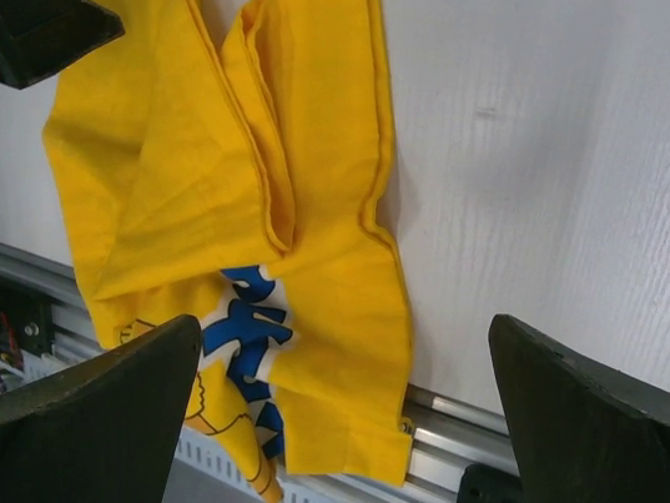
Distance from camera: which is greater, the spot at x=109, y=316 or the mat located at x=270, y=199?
spot at x=109, y=316

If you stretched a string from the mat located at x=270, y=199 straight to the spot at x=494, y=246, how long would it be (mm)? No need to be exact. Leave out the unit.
133

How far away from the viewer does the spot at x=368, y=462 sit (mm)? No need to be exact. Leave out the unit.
342

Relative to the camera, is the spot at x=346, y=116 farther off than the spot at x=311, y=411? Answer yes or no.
no

